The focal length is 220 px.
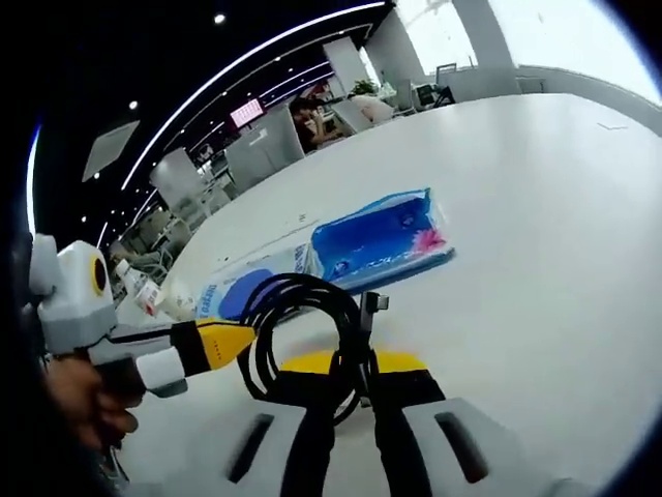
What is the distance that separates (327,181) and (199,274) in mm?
404

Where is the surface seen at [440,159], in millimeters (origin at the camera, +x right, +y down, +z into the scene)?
(169, -173, 363)

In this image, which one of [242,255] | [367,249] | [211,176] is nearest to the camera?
[367,249]

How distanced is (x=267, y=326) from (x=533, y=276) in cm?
23.3

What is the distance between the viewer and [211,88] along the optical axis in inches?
118.45

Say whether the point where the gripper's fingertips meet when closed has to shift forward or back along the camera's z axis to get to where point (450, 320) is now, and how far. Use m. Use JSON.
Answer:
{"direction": "forward", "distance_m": 0.031}

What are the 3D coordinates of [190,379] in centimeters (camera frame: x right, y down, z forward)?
(-23.2, 18.6, 21.4)

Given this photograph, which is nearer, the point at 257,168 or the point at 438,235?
the point at 438,235

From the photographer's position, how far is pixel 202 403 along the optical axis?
178 millimetres

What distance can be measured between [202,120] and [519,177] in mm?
6417

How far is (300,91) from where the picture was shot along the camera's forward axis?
4521mm

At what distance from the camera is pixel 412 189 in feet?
1.062

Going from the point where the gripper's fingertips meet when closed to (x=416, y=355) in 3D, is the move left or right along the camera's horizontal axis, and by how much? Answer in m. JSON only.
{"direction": "right", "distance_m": 0.039}

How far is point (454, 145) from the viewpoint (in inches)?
15.43

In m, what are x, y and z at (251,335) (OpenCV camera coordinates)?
(-0.074, 0.063, 0.143)

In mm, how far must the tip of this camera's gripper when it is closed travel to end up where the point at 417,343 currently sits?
54

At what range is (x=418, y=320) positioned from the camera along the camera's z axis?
0.172 m

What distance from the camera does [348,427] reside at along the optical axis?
125 mm

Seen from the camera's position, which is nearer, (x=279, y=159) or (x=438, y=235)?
(x=438, y=235)

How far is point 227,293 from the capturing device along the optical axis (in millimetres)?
295

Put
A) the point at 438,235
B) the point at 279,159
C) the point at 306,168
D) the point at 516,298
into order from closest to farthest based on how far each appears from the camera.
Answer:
1. the point at 516,298
2. the point at 438,235
3. the point at 306,168
4. the point at 279,159

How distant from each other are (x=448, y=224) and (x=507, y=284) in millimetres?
106

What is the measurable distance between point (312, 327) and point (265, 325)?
63 mm

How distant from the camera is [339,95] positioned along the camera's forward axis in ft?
15.127

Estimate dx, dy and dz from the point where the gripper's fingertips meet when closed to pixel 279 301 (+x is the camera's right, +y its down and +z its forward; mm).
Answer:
(-66, -17, 33)

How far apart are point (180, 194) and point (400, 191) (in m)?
5.610

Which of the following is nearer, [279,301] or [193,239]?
[279,301]
